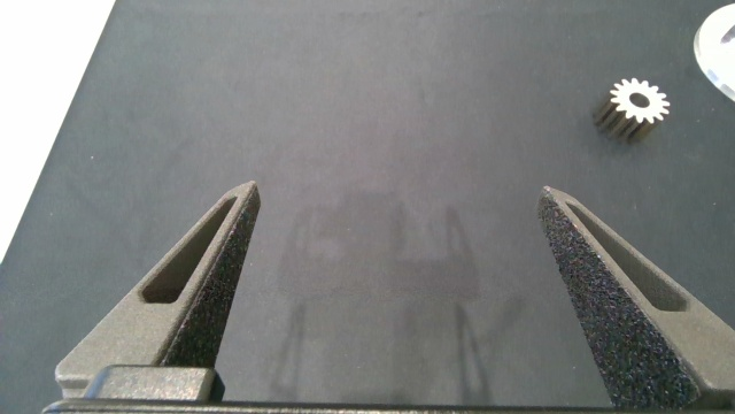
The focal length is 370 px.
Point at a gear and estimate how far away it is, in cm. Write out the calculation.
Position in the image: (632, 113)
Opposite edges: (616, 136), (649, 85)
Size in the image = √((649 − 616)² + (136 − 85)²) = 61 px
True size ≈ 4.4 cm
Distance = focal length × true size / size in the image = 370 × 4.4 / 61 = 26.7 cm
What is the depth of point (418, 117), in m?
0.305
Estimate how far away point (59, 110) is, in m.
0.310
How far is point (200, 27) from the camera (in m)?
0.352
